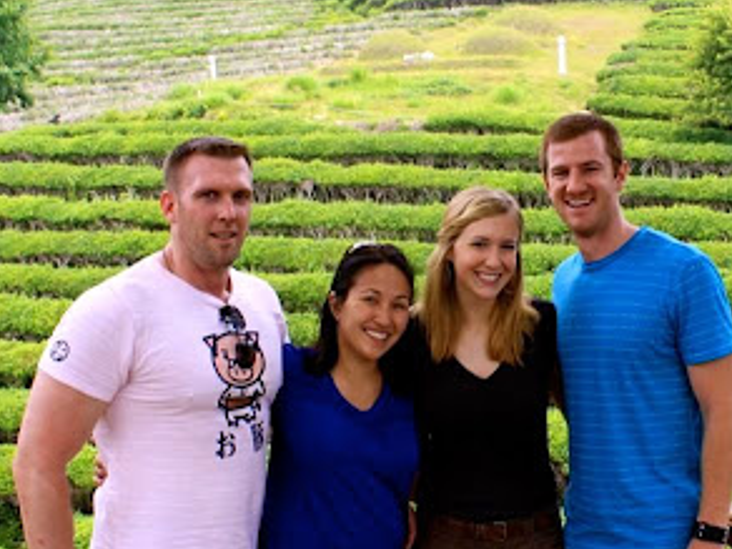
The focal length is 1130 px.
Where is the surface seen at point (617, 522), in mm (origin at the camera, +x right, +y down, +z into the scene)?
(781, 770, 3468)

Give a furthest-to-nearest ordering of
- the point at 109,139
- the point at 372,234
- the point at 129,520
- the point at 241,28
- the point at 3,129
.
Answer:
the point at 241,28
the point at 3,129
the point at 109,139
the point at 372,234
the point at 129,520

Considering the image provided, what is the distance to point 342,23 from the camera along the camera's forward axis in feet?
135

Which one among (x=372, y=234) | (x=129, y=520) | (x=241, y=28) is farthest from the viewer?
(x=241, y=28)

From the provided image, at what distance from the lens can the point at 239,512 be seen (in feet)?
11.3

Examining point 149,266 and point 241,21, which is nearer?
point 149,266

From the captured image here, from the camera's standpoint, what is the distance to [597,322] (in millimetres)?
3456

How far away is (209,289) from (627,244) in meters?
1.30

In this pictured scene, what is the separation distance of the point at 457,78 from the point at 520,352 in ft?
89.6

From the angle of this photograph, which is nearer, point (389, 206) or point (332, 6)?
point (389, 206)

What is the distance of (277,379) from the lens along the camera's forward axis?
3.58 meters

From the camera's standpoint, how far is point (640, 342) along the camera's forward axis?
340 cm

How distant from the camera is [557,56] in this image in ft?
107

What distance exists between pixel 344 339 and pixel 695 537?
124cm

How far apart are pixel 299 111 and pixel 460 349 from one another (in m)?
25.3

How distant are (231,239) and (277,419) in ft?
1.94

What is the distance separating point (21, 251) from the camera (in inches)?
875

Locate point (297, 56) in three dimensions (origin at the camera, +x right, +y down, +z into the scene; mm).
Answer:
(-2188, -7046, 36726)

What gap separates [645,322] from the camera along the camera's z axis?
3385 mm

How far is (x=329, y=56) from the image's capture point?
36180 millimetres

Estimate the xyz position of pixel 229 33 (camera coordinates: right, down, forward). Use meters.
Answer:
(-5.11, -9.13, 43.42)

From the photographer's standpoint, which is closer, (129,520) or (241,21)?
(129,520)

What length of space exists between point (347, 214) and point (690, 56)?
8.71m
